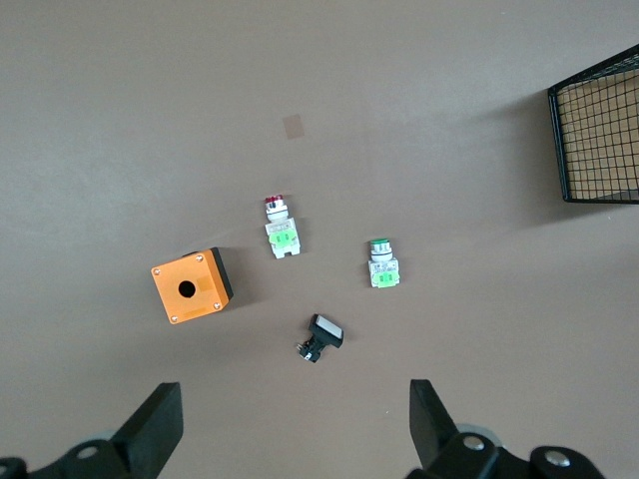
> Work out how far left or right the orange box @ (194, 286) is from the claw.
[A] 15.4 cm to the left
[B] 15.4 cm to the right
[A] 15.4 cm to the left
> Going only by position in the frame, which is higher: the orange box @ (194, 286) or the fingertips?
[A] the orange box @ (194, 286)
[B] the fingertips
[A] the orange box @ (194, 286)
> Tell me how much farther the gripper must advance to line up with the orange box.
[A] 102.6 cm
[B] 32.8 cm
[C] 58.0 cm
[B] 32.8 cm
